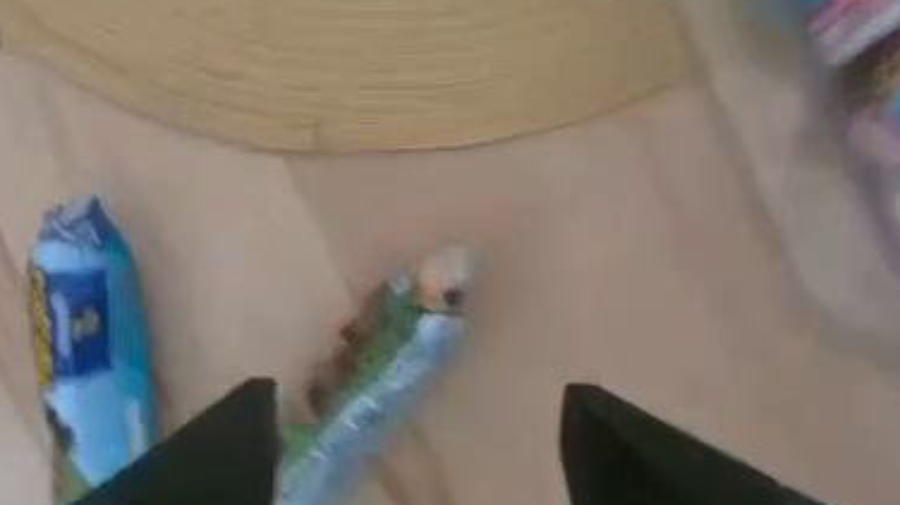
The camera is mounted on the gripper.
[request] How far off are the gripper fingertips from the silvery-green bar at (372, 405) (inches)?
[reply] 3.8
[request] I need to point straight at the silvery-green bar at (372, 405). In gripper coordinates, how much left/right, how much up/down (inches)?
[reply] 0.3 left, 1.9 down
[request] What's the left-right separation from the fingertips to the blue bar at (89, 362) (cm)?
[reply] 8.8 left
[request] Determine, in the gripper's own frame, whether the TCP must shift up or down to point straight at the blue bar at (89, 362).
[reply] down
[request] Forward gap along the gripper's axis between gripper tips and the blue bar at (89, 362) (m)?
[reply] 0.101
